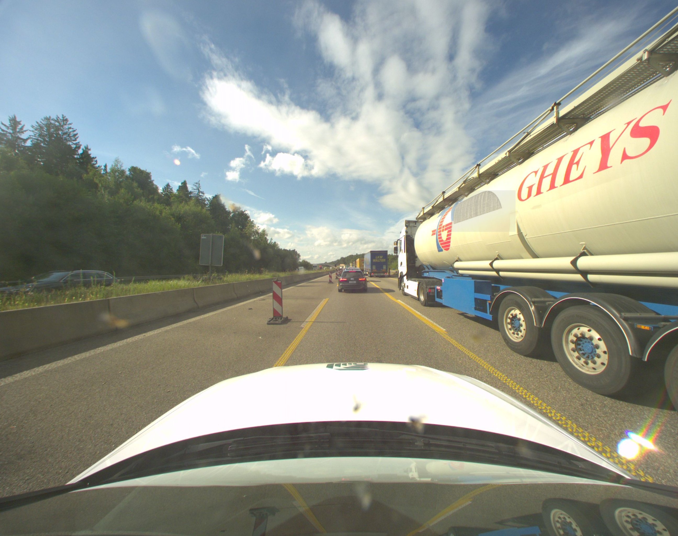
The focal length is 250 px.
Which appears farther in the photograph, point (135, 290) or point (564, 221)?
point (135, 290)

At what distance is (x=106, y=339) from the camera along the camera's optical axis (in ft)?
18.4

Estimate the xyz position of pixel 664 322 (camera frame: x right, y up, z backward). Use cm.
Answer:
(320, -55, -253)

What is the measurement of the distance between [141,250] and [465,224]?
1625 inches

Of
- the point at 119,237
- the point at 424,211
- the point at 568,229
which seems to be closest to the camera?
the point at 568,229

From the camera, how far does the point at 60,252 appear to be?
24038 mm

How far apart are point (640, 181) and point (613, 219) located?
19.3 inches

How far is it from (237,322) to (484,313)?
6355mm

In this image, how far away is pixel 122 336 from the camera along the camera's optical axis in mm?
5796

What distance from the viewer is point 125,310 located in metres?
7.00

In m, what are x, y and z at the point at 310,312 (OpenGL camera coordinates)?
(-1.18, -1.58, -8.86)

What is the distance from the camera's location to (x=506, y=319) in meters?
4.67

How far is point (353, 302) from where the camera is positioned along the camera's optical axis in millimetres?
11102

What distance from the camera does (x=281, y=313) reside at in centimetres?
744

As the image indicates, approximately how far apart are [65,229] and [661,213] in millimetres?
38385

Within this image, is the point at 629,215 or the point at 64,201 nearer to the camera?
the point at 629,215

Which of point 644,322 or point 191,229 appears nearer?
point 644,322

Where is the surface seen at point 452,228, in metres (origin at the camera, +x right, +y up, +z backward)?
(2.95, 1.03, -6.92)

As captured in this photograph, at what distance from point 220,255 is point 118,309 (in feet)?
21.9

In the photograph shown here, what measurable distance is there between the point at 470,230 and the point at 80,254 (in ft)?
138

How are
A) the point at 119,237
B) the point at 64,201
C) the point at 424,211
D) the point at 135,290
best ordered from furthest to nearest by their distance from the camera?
the point at 119,237 → the point at 64,201 → the point at 424,211 → the point at 135,290

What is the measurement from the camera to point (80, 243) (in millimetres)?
24991

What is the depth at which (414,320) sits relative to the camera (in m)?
7.20
